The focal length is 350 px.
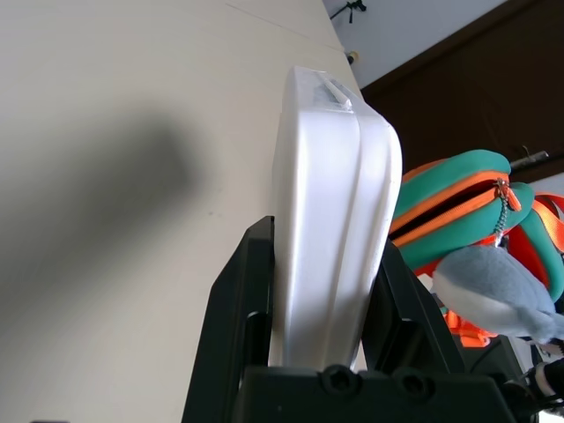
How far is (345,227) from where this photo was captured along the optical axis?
8.5 centimetres

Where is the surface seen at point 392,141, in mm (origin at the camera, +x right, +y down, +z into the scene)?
(26, -17, 81)

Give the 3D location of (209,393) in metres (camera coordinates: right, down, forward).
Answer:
(-0.013, 0.033, 0.063)

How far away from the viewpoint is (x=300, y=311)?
0.092 meters

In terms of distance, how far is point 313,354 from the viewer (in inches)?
3.86

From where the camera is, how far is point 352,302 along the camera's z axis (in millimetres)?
93

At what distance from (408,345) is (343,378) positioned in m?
0.029

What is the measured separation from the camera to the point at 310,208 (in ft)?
0.270

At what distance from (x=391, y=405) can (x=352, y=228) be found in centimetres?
4.0

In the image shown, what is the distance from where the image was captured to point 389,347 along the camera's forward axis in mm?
85

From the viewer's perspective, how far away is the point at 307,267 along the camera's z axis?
88mm

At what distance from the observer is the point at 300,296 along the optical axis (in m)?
0.091
